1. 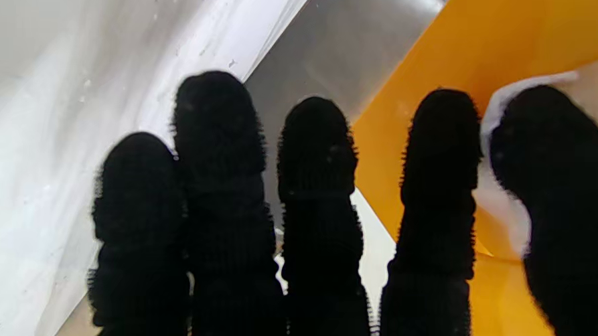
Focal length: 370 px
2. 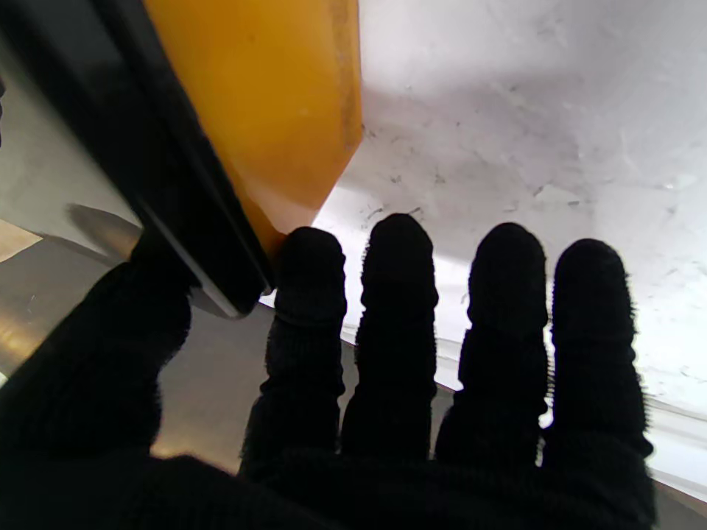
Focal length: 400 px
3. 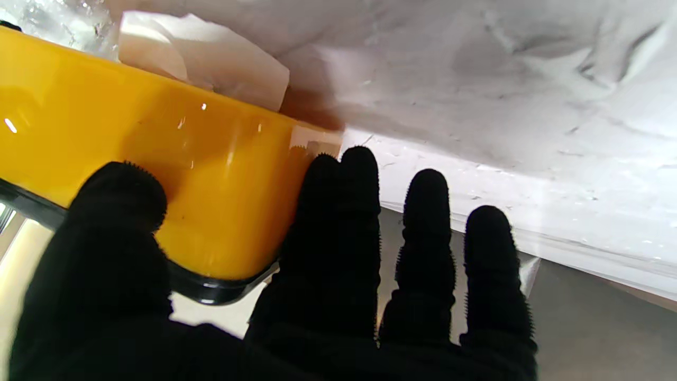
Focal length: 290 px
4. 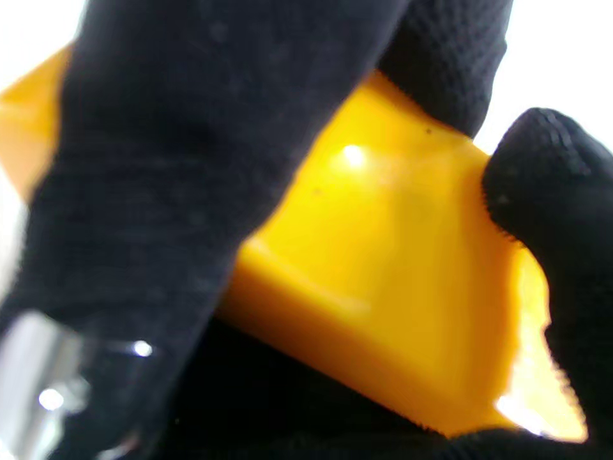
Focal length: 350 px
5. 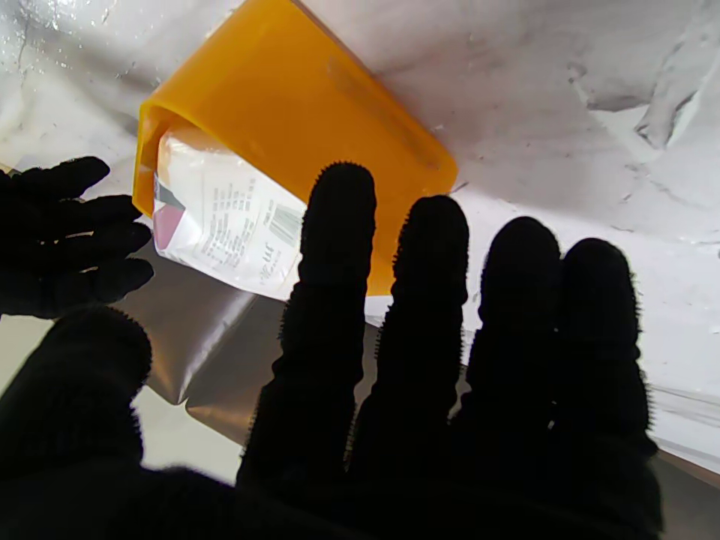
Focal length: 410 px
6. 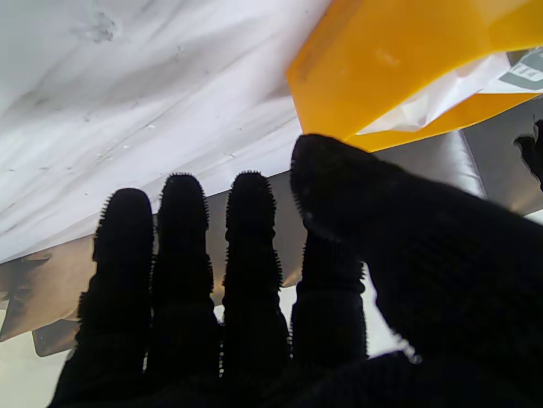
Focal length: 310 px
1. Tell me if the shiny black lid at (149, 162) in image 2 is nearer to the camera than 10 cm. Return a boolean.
true
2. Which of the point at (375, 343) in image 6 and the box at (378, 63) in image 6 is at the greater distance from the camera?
the point at (375, 343) in image 6
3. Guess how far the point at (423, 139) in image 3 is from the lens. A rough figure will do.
16 cm
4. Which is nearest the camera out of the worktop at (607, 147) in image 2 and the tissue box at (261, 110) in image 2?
the tissue box
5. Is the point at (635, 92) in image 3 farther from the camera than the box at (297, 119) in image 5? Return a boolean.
false
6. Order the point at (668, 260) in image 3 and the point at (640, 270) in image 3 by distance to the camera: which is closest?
the point at (668, 260) in image 3
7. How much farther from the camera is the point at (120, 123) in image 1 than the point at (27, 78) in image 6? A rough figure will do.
13 cm
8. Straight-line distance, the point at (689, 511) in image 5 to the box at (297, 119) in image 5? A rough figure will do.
48 cm
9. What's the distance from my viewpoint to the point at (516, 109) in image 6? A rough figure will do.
58 cm
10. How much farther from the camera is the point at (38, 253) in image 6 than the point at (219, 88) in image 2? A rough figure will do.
42 cm
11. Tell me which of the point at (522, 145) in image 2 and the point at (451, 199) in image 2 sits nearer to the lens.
the point at (522, 145) in image 2
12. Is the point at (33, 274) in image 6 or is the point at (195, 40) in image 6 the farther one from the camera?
the point at (33, 274) in image 6
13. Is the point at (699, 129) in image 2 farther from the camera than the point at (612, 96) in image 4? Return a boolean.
false
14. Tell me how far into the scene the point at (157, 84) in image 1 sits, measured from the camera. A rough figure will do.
25 cm
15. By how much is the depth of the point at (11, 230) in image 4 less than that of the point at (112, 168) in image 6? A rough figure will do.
6 cm
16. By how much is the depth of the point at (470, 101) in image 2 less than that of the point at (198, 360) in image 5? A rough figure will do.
39 cm
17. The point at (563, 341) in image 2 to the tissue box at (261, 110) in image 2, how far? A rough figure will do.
8 cm
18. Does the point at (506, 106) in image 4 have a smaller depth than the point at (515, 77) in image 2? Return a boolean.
false
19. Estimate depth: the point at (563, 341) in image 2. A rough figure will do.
8 cm
